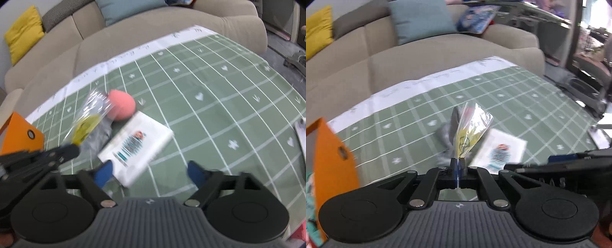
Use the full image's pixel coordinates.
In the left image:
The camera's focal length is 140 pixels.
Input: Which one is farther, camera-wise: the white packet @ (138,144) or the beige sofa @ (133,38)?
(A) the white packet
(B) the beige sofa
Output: B
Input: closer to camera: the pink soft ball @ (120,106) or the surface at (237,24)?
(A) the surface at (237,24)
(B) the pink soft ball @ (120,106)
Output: B
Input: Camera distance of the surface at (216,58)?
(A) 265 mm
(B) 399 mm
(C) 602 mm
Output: A
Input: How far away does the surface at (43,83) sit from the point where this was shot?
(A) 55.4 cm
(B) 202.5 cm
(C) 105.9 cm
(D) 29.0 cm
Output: A
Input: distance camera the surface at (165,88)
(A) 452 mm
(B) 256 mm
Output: B
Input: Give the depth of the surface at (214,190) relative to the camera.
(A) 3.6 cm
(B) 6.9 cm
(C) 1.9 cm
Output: B
